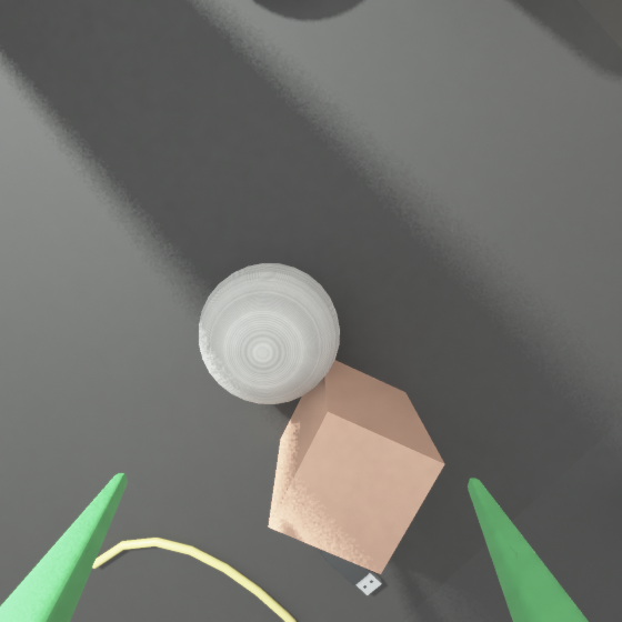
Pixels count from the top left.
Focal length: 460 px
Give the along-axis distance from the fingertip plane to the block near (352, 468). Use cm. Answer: 4.2 centimetres
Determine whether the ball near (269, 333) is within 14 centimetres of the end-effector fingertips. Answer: Yes
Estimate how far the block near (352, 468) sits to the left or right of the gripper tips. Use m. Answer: Right: 0.020 metres
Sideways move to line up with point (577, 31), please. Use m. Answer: Right: 0.133 metres
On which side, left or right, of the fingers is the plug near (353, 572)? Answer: Right
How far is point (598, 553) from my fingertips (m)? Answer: 0.257 metres
